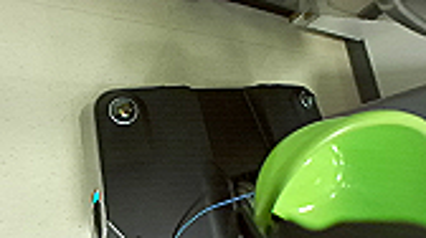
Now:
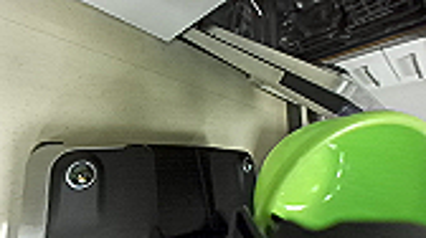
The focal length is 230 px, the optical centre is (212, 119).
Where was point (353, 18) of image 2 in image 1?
out of view
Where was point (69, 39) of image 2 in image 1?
[100, 12]
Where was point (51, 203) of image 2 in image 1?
[101, 136]
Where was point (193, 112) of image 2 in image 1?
[236, 66]
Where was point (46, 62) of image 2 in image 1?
[85, 37]
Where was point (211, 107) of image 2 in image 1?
[255, 59]
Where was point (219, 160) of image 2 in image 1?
[270, 95]
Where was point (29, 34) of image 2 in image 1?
[65, 14]
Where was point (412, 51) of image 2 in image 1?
out of view
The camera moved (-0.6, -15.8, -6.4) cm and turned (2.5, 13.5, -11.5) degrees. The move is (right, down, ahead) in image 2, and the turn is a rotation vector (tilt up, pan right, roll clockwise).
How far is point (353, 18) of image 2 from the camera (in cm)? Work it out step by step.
In image 1: out of view, so can't triangulate
Depth ≈ 95.0 cm
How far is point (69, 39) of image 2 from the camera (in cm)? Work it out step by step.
In image 1: (100, 12)
Lens distortion: small
With the camera's turn undone = (100, 12) rotated by (-2.5, -13.5, 11.5) degrees = (55, -19)
Shift in y = -19 - 39 = -58 px
Pixels from centre = -19 - 119 = -138 px
Depth = (focal length × move down - pixels from centre × move ahead) / shift = (230 × (-15.8) - (-138) × (-6.4)) / (-58) = (-3634 - 883.2) / (-58) = -4517.2 / (-58) = 77.9 cm
